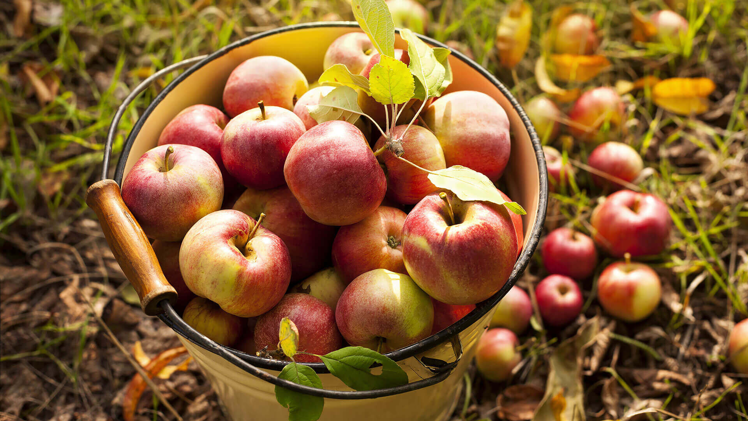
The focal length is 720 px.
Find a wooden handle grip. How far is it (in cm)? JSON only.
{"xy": [129, 246], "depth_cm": 44.7}
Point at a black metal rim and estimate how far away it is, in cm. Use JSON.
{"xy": [422, 342], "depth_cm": 41.7}
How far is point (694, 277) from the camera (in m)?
0.711
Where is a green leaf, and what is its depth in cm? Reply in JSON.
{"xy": [470, 186], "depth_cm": 44.1}
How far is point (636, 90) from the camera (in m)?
0.864
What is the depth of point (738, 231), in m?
0.728
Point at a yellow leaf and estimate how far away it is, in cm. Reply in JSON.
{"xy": [578, 66], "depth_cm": 80.3}
